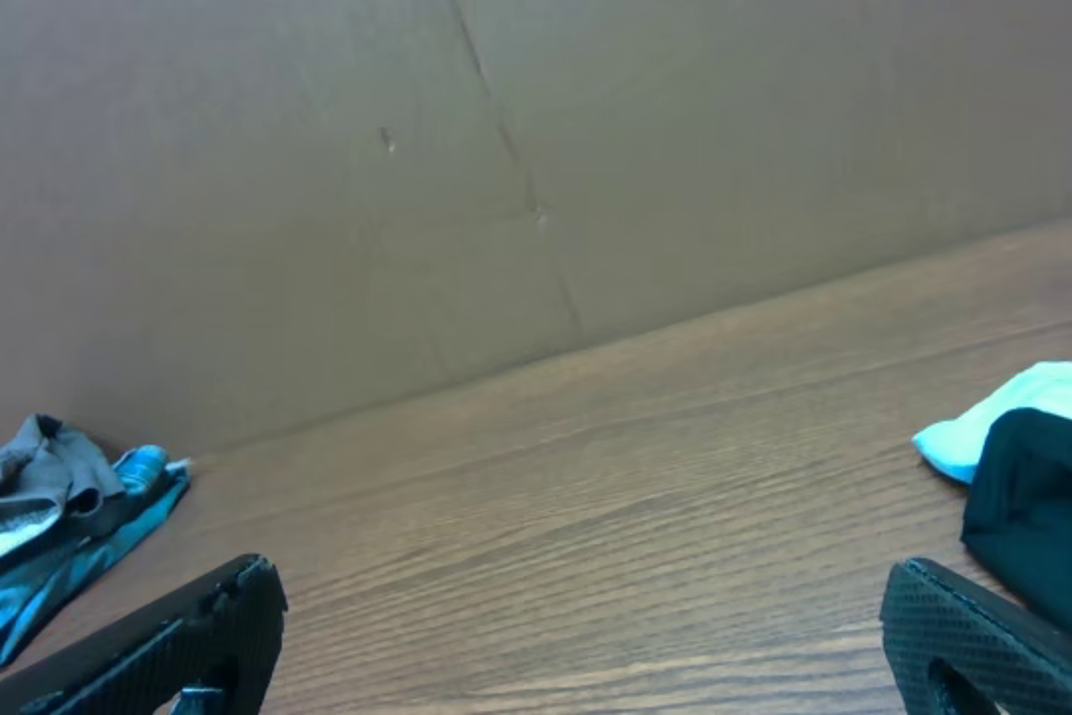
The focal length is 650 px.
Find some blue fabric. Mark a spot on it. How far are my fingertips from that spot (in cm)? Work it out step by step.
Where the fingertips would meet: at (580, 591), depth ≈ 9.5 cm
Blue fabric: at (16, 598), depth ≈ 50.0 cm
Forward = object depth - fingertip depth = 50.0 - 9.5 = 40.5 cm
Right of the fingertips ≈ -44.2 cm
Down from the fingertips ≈ 15.6 cm
Straight-line distance = √(forward² + right² + down²) = √(40.5² + (-44.2)² + 15.6²) = 61.9 cm
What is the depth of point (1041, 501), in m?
0.279
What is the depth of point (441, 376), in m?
0.683
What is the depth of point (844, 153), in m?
0.567
